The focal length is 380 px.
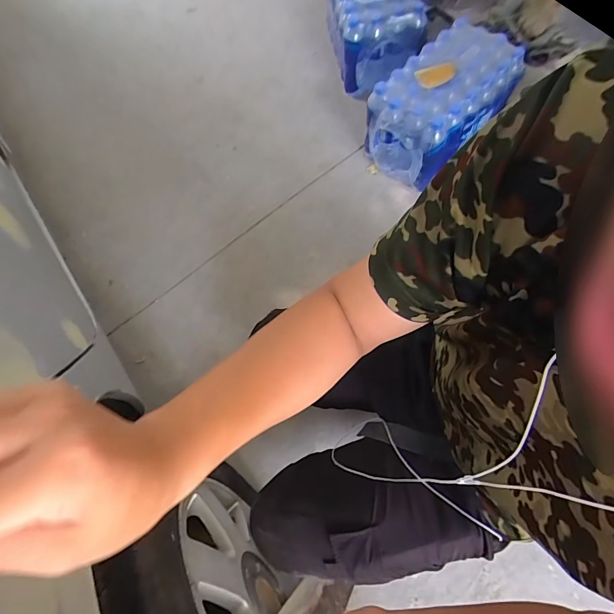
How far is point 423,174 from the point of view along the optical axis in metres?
1.098

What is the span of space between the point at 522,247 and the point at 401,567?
0.511m

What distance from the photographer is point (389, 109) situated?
3.407 feet

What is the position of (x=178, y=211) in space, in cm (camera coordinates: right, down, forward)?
(-45.8, -34.1, 137.5)

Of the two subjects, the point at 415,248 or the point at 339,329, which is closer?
the point at 415,248

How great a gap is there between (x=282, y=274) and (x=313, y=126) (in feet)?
1.793

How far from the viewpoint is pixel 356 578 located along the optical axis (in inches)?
21.98

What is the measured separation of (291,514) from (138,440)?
1.554ft

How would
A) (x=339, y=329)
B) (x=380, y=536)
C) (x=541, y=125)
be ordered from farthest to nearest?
1. (x=380, y=536)
2. (x=339, y=329)
3. (x=541, y=125)

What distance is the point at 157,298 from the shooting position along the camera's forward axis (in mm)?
1116

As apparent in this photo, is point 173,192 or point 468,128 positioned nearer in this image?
point 468,128

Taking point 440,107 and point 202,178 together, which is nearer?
point 440,107

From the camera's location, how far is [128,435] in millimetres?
206

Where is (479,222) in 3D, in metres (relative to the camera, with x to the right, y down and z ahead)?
(0.113, -0.055, 0.253)

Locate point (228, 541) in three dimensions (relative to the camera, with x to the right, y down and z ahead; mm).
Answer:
(-115, 345, 565)

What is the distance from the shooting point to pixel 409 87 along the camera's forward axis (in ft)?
3.517

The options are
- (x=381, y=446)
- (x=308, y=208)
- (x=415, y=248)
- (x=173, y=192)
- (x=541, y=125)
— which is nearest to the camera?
(x=541, y=125)

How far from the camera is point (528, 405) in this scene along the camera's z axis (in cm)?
30.0

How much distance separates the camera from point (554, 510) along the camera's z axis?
12.33 inches

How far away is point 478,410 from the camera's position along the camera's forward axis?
37.3 cm

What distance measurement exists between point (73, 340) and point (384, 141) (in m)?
0.954

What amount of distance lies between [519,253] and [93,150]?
4.366 ft

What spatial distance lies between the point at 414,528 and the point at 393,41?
1386 millimetres
